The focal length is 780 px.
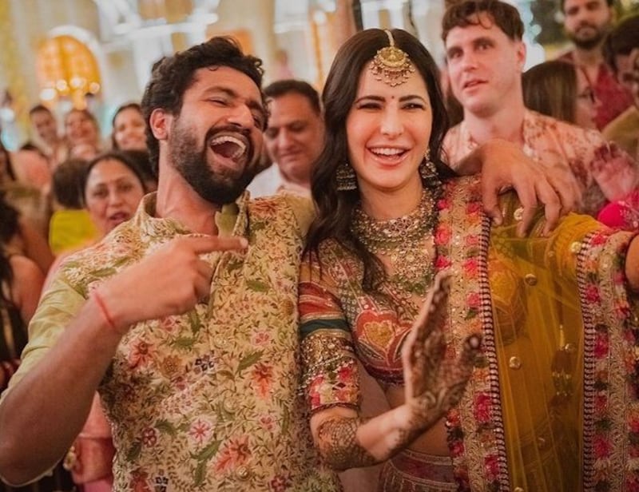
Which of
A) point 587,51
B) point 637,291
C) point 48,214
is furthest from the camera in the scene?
point 48,214

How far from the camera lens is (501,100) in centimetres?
213

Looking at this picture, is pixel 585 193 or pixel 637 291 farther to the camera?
pixel 585 193

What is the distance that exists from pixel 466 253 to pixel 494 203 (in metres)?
0.11

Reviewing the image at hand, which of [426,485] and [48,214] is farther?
[48,214]

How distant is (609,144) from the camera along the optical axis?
2.10 meters

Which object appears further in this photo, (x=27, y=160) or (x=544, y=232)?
(x=27, y=160)

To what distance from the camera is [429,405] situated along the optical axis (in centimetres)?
112

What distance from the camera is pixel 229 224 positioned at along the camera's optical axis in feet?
5.47

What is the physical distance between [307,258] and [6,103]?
1.48m

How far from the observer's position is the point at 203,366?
1490mm

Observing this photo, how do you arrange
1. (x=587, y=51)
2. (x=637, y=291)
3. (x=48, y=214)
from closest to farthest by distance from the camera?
(x=637, y=291) → (x=587, y=51) → (x=48, y=214)

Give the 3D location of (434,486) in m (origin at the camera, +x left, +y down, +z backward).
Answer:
(-0.23, 0.47, -1.53)

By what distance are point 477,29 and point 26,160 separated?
4.94 ft

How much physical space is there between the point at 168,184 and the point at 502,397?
811 millimetres

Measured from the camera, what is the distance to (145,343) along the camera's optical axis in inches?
58.4

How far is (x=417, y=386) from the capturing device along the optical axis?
1123 millimetres

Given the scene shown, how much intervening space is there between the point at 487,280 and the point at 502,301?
48mm

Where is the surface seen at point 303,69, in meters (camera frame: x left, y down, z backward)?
(0.05, -0.54, -2.38)

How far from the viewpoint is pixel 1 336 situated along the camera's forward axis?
7.60 ft

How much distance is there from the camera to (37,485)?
7.95 feet

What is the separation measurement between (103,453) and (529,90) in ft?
5.21

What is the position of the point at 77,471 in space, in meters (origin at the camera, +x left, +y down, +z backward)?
(0.72, 0.67, -2.30)
